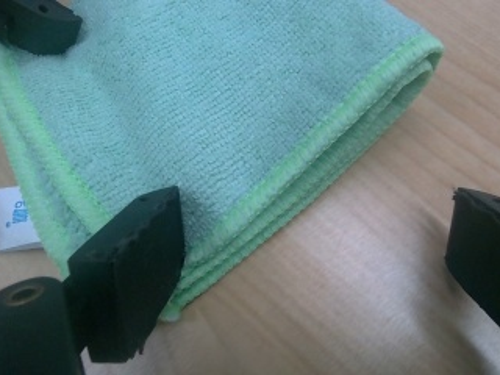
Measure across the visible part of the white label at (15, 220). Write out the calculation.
Real size ~ 2.0 cm
Edge pixels: (13, 186), (18, 250)
Size in pixels = sqrt((18 - 13)**2 + (250 - 186)**2) = 64 px
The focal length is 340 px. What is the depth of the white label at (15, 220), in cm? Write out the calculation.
Distance from the camera = focal length * real size / size in pixels = 340 * 2.0 / 64 = 10.6 cm
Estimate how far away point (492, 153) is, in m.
0.116
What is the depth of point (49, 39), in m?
0.112
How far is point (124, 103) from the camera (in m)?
0.105
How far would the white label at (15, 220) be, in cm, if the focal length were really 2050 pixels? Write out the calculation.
Distance from the camera = focal length * real size / size in pixels = 2050 * 2.0 / 64 = 64.1 cm
